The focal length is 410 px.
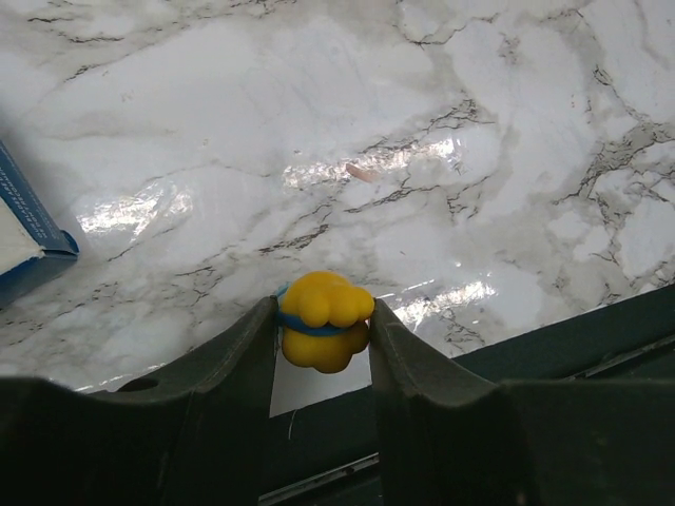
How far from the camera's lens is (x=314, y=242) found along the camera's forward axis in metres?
0.174

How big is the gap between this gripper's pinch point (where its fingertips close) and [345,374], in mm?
42

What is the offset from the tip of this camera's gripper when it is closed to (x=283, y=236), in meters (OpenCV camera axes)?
(-0.017, -0.028, 0.021)

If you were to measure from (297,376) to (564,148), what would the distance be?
0.179 meters

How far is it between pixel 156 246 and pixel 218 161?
0.133 feet

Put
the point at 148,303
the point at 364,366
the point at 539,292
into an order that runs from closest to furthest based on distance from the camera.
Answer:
the point at 148,303 < the point at 364,366 < the point at 539,292

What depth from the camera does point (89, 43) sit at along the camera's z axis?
15.1cm

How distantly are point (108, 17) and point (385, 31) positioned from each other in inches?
4.47

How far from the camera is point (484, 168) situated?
7.89 inches

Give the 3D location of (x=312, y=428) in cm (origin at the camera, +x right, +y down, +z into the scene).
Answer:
(-1.2, 7.1, 17.2)

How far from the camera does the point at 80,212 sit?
0.486 ft

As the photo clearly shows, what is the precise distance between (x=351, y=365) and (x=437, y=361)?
93 mm

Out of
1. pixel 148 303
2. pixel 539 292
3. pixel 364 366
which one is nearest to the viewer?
pixel 148 303

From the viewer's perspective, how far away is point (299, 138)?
173mm

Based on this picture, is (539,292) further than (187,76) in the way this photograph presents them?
Yes

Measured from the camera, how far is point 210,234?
0.161m

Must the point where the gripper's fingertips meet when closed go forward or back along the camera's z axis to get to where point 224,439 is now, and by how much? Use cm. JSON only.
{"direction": "back", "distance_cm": 7.0}

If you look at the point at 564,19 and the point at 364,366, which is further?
the point at 564,19

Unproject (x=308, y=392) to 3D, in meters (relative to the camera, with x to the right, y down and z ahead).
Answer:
(-0.013, 0.056, 0.171)

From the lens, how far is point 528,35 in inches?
8.32

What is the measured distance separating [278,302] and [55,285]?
0.262 ft

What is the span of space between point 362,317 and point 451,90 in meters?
0.130

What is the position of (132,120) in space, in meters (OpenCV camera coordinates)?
(-0.078, -0.052, 0.154)

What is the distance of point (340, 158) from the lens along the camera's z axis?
178 millimetres

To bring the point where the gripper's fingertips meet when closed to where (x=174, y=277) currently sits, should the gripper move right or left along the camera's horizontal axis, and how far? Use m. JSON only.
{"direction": "left", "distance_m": 0.057}

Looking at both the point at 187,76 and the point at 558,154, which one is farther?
the point at 558,154

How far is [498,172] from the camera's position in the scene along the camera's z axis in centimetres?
20.3
